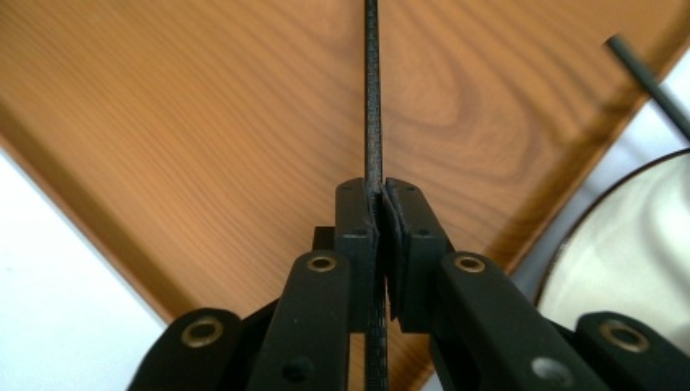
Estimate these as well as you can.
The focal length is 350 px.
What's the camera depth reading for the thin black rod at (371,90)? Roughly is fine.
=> Relative to the camera, the thin black rod at (371,90) sits at a depth of 11cm.
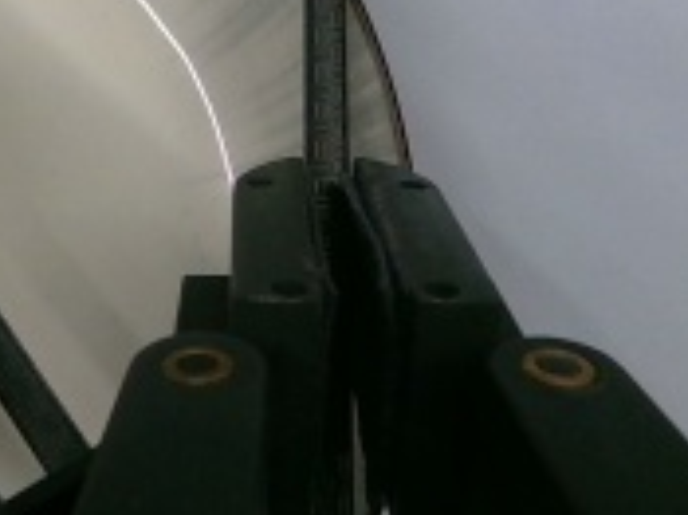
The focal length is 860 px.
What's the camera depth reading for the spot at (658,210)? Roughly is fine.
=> Relative to the camera, the spot at (658,210) sits at a depth of 16cm.
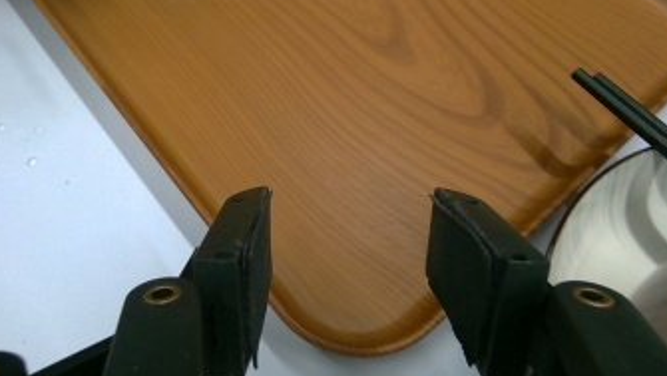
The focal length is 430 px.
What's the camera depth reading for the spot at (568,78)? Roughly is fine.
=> Relative to the camera, the spot at (568,78) sits at a depth of 21cm.
